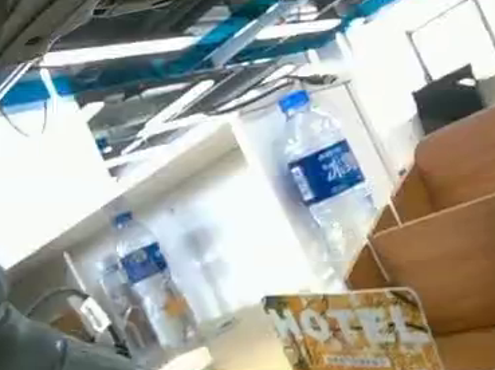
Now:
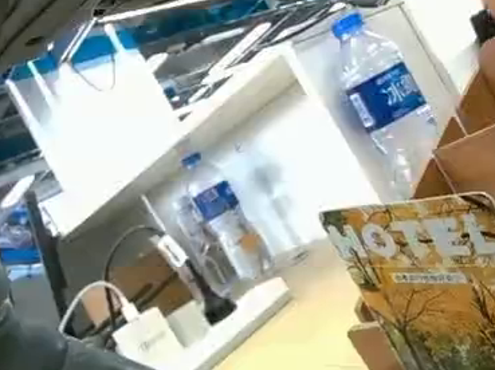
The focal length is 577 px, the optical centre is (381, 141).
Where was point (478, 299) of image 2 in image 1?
out of view
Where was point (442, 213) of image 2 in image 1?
[372, 304]
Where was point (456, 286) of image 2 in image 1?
out of view
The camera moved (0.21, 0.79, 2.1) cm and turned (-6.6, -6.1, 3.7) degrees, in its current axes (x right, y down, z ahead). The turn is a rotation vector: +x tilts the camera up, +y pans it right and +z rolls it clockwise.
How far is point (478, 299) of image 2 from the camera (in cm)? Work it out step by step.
Match in image 1: out of view, so can't triangulate
Depth ≈ 13.2 cm
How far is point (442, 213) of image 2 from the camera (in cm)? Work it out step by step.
Match in image 1: (372, 304)
Lens distortion: small
Corrected for the turn = (372, 304) rotated by (6.6, 6.1, -3.7) degrees = (441, 233)
Disparity in y = 233 - 213 = 20 px
Pixels from centre = 233 - 141 = 92 px
Depth = (focal length · move down - pixels from centre · move ahead) / disparity = (577 · 0.79 - 92 · 2.1) / 20 = (455.83 - 193.2) / 20 = 262.63 / 20 = 13.1 cm
